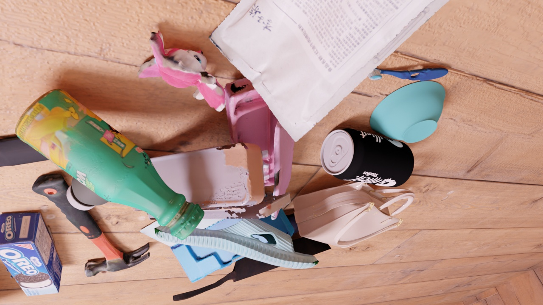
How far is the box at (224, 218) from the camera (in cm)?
74.1
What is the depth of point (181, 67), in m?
0.398
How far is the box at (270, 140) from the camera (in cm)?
53.6
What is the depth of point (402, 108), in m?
0.576
